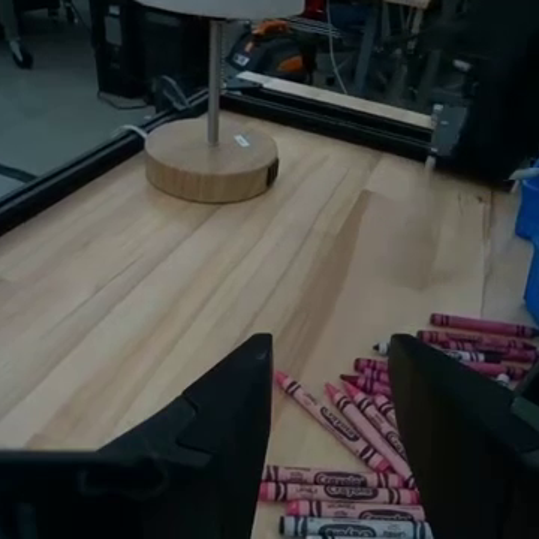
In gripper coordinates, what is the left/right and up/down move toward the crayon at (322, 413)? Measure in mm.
right: 9 / down: 128
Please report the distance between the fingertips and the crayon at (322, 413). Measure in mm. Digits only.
201
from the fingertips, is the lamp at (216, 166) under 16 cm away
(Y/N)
N
